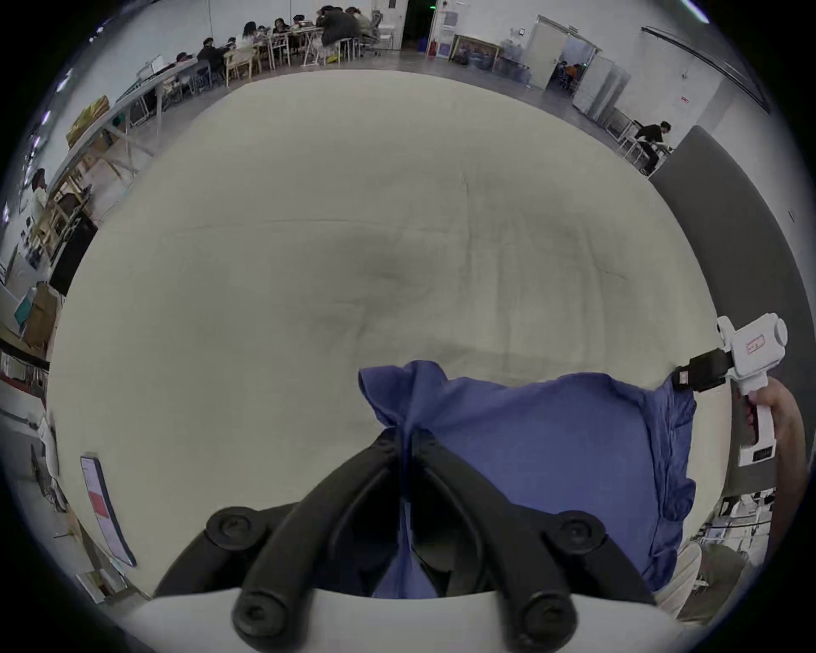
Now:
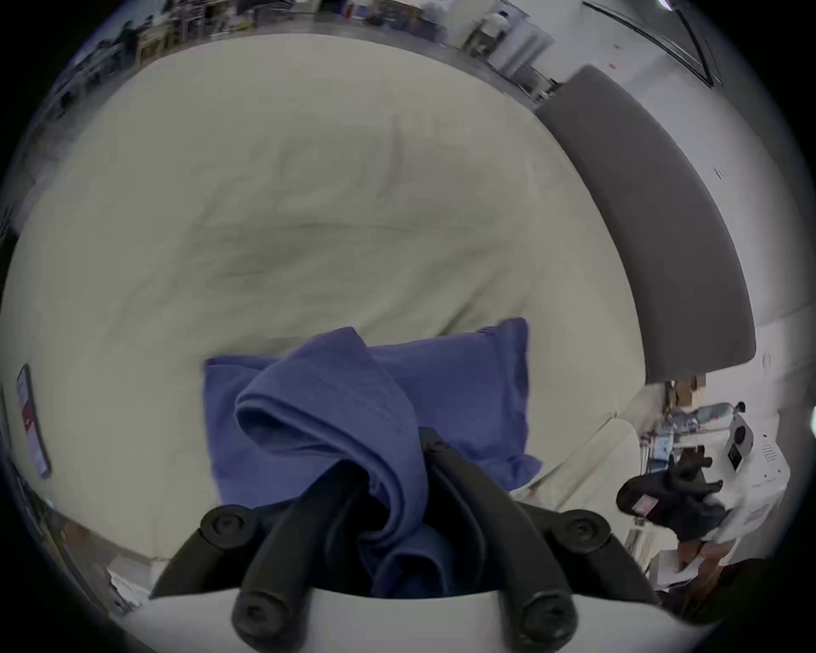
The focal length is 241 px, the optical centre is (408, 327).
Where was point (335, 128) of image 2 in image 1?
[553, 256]
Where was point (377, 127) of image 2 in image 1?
[586, 253]
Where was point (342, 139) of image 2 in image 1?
[565, 278]
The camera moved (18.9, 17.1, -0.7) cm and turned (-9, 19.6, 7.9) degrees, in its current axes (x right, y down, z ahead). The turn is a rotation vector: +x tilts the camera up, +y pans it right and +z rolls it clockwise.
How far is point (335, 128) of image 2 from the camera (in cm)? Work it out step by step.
Same point in image 1: (553, 256)
Lens distortion: too large to triangulate
Depth by eye ≈ 29.3 cm
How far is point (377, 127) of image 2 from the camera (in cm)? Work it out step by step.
Same point in image 1: (586, 253)
Lens distortion: too large to triangulate
Depth by eye ≈ 32.9 cm
